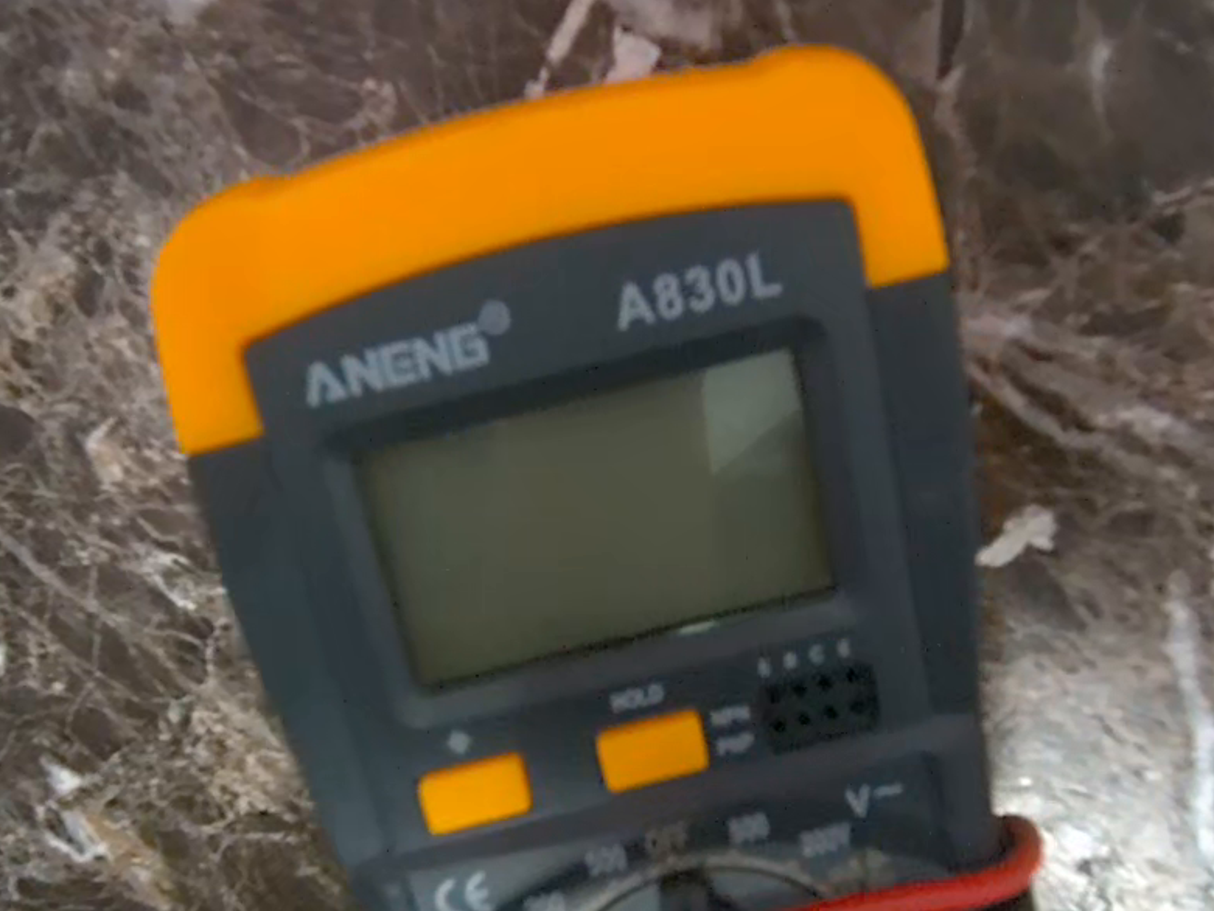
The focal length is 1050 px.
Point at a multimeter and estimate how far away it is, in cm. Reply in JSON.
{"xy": [568, 366], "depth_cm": 9.1}
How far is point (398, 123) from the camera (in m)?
0.122
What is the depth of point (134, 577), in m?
0.150
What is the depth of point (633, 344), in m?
0.091
